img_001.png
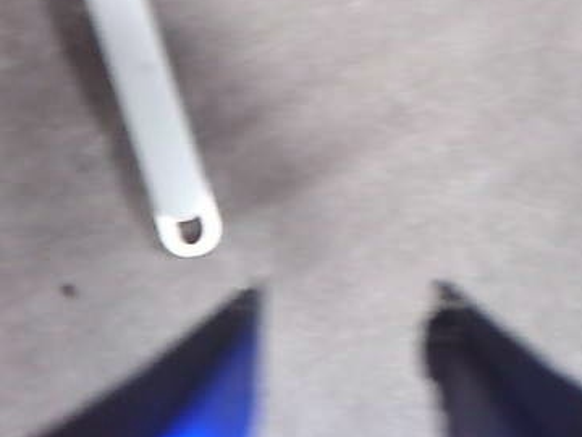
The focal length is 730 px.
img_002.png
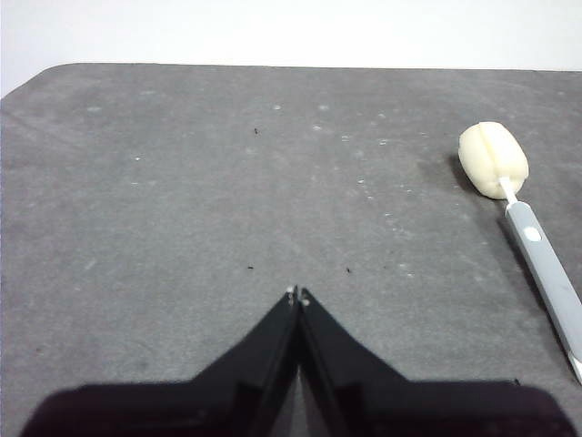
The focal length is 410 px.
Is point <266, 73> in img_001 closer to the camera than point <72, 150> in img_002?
Yep.
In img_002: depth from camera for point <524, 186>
0.42 metres.
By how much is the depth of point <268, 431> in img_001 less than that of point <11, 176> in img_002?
0.13 metres.
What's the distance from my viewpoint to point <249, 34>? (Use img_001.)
0.29 metres.
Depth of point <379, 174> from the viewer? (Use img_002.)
0.42 metres.
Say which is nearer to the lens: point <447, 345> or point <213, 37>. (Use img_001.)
Point <447, 345>.
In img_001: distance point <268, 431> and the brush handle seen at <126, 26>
0.15 metres.
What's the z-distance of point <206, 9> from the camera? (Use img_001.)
0.29 metres.
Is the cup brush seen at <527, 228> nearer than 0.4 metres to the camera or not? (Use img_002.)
Yep.
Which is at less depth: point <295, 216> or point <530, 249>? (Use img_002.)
Point <530, 249>.
